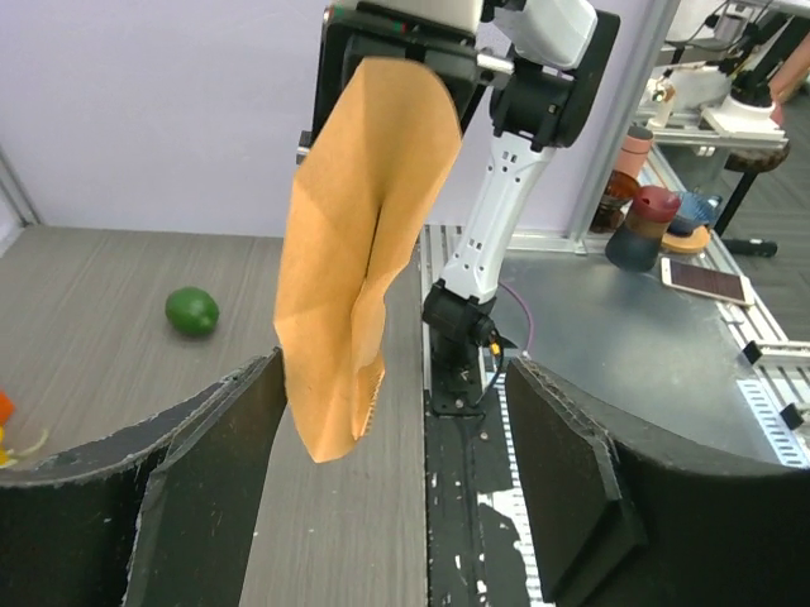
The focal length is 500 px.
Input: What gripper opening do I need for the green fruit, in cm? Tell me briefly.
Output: Around 7.2 centimeters across.
